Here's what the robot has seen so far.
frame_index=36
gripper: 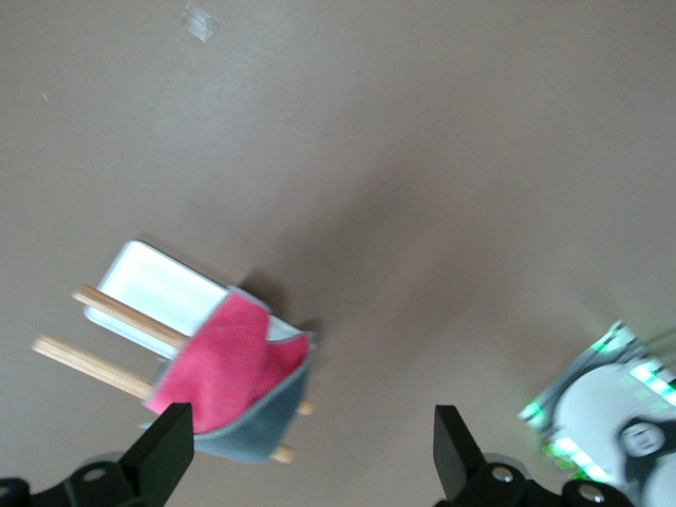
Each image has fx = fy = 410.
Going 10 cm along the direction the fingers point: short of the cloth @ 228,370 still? Yes.
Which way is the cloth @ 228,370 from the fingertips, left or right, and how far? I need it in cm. 9.2 cm left.
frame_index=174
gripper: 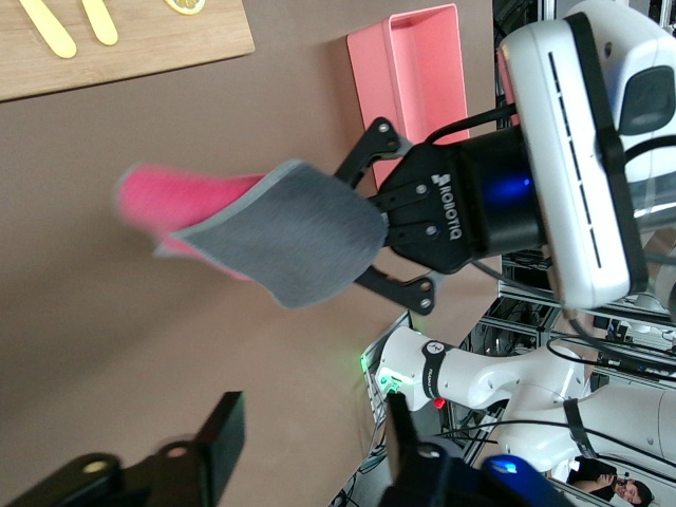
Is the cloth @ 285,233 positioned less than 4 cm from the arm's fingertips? No.
